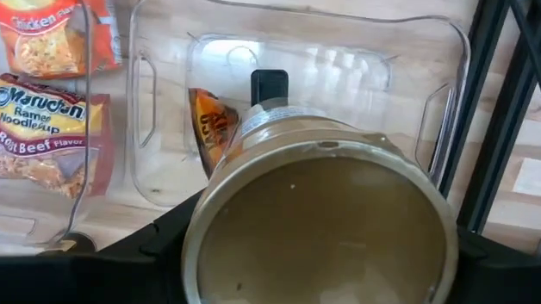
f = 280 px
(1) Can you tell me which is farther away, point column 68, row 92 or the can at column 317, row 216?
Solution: Point column 68, row 92
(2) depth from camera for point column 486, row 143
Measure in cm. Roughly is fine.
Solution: About 33 cm
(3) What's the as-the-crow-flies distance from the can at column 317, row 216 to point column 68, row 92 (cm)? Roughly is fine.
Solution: About 33 cm
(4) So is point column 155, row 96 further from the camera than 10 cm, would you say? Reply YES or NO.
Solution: YES
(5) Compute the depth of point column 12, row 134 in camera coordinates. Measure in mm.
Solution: About 276 mm
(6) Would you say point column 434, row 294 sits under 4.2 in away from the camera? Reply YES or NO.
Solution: YES
